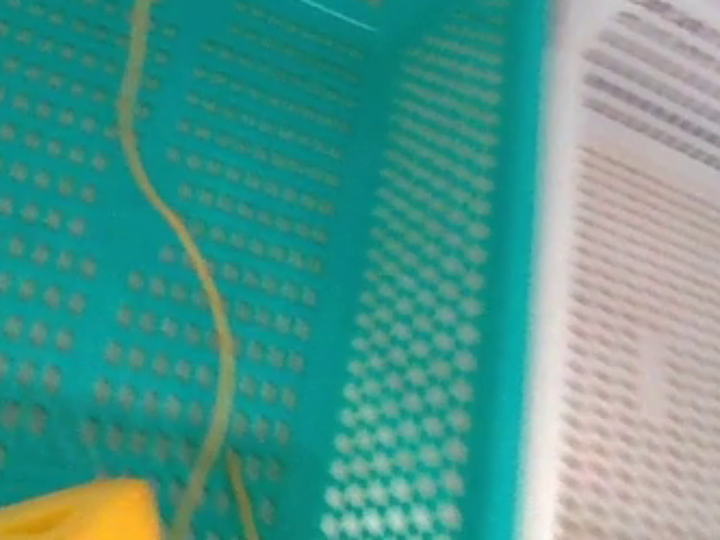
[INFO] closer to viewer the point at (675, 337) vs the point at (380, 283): The point at (380, 283).
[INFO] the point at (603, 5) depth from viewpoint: 16.4 inches.
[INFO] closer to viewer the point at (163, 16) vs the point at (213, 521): The point at (213, 521).
